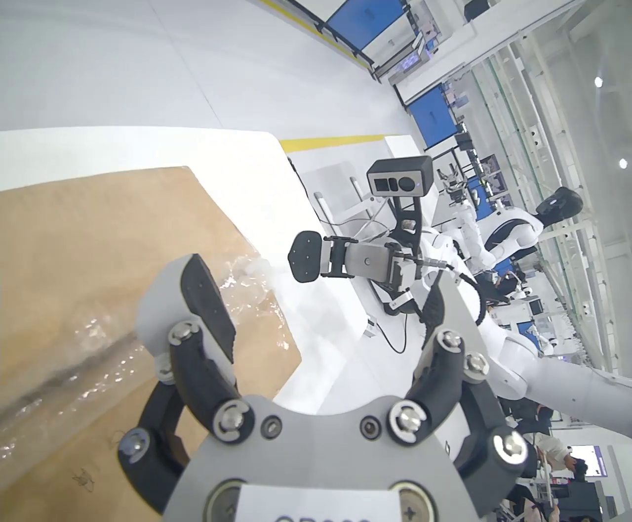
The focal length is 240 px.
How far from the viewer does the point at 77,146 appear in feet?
0.936

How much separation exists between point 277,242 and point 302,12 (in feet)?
11.605

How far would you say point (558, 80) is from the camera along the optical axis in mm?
4158

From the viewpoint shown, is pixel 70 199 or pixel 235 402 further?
pixel 70 199

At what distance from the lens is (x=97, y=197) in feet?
0.528

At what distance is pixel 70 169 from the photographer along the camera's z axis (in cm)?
27.4

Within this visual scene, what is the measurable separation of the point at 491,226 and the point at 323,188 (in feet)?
3.977

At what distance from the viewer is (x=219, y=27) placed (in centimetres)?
147.4

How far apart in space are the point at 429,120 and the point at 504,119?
186.0cm

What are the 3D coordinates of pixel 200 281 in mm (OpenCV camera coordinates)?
(-53, 9, 103)

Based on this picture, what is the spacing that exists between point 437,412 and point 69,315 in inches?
7.49

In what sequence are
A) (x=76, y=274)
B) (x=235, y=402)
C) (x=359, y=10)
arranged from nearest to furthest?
(x=235, y=402) < (x=76, y=274) < (x=359, y=10)

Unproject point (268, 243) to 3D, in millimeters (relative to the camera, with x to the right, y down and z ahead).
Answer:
(-108, -38, 495)

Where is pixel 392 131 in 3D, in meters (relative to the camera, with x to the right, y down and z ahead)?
(1.212, -2.158, 3.873)

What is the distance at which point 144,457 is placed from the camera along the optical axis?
0.059 meters

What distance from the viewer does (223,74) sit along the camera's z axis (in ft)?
4.539

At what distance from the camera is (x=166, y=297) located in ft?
0.257

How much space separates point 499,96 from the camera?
488.4 centimetres

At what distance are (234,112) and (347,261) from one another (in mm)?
1502

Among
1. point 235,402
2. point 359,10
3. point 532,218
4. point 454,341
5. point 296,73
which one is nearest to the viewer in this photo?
point 235,402

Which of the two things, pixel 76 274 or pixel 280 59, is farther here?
pixel 280 59

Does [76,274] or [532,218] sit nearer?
[76,274]

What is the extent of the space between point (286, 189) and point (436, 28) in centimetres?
586.2
